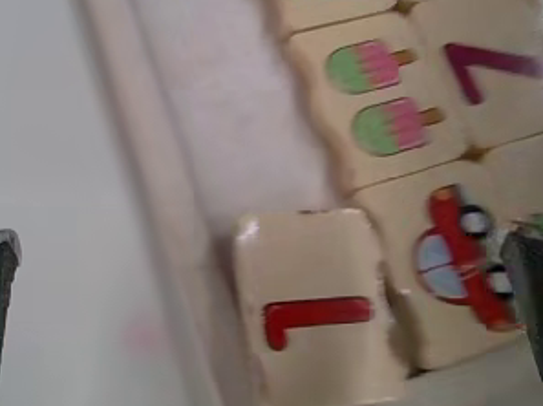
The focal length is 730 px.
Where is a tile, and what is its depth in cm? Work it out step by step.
Pixel: (313, 306)
Endpoints: (243, 323), (383, 295)
Apparent size = √((383 − 243)² + (323 − 295)²) = 143 px
Real size ≈ 2.7 cm
Distance from the camera = focal length × real size ÷ apparent size = 730 × 2.7 ÷ 143 = 13.8 cm
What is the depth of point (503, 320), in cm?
13.5
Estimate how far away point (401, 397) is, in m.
0.130
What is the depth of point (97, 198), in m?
0.140
